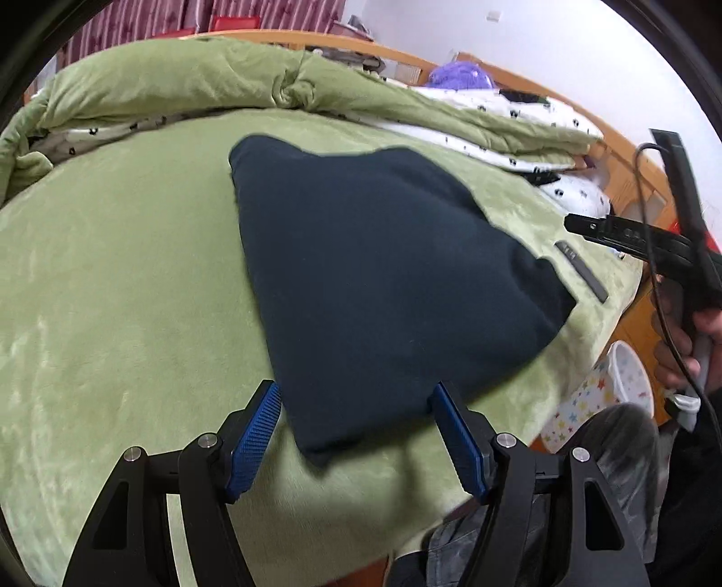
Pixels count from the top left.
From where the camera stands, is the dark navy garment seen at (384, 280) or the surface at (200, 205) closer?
Between the dark navy garment seen at (384, 280) and the surface at (200, 205), the one that comes first in depth is the dark navy garment seen at (384, 280).
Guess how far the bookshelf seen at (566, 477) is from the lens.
I don't see a bookshelf.
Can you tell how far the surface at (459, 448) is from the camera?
The surface at (459, 448) has a depth from the camera of 8.1 centimetres.
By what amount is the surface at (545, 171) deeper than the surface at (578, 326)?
The surface at (545, 171) sits deeper in the scene than the surface at (578, 326), by 33.9 centimetres.
